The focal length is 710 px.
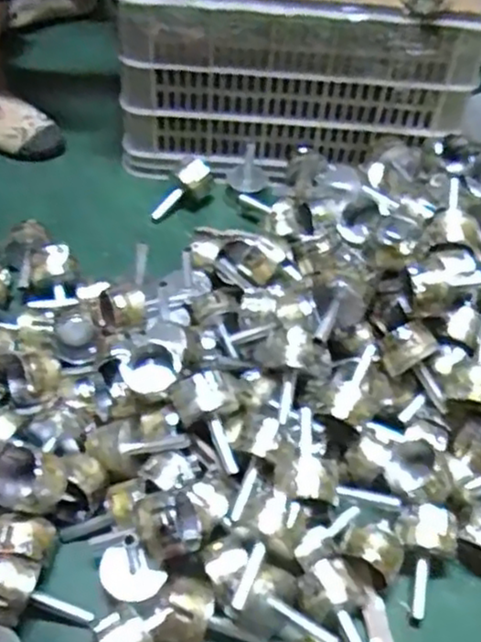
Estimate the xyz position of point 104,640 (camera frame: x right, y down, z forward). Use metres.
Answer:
(-0.122, 0.287, 0.628)

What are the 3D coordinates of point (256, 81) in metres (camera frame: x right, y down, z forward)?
(0.022, -0.336, 1.018)

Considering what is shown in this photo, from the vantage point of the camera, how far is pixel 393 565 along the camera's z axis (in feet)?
2.30

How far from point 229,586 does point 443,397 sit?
310 mm

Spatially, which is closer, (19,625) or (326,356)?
(19,625)

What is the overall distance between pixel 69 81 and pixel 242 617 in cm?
106.3

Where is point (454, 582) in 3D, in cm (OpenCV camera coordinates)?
(22.3, 27.2, 73.6)

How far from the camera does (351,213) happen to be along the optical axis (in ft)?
3.04

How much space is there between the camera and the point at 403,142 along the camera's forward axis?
1.07 metres

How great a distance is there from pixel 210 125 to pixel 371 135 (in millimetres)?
243

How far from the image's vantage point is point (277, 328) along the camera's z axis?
78.0 cm

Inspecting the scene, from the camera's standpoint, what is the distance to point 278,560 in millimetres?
663

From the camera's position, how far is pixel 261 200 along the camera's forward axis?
105.7cm

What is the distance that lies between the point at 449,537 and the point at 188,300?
0.43 metres

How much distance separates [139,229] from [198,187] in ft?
0.38

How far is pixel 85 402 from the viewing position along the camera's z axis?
0.79 meters

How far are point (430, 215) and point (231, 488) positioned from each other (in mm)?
406

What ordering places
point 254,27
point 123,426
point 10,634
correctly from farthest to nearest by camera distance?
1. point 254,27
2. point 123,426
3. point 10,634

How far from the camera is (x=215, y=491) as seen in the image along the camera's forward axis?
28.43 inches

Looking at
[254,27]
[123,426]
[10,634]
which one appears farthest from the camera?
[254,27]

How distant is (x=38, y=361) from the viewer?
2.672 feet

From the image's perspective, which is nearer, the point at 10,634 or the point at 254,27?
the point at 10,634
